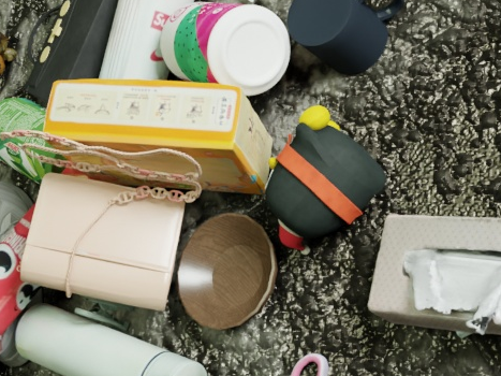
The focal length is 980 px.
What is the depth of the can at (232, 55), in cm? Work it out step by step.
Edge pixels: (158, 51), (290, 51)
True span: about 13.6 cm
Apparent span = 290 - 158 = 132 px
Distance = focal length * true span / apparent span = 980 * 13.6 / 132 = 101.0 cm
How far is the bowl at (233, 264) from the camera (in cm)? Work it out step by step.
Edge pixels: (225, 213), (225, 329)
True span: about 11.7 cm
Apparent span = 329 - 213 = 116 px
Distance = focal length * true span / apparent span = 980 * 11.7 / 116 = 98.8 cm
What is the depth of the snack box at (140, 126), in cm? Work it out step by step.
Edge pixels: (45, 116), (272, 143)
True span: about 22.9 cm
Apparent span = sqrt((272 - 45)^2 + (143 - 116)^2) = 229 px
Distance = focal length * true span / apparent span = 980 * 22.9 / 229 = 98.0 cm
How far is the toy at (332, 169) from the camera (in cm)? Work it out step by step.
Edge pixels: (281, 243), (371, 156)
True span: about 11.7 cm
Apparent span = sqrt((371 - 281)^2 + (243 - 156)^2) = 125 px
Distance = focal length * true span / apparent span = 980 * 11.7 / 125 = 91.7 cm
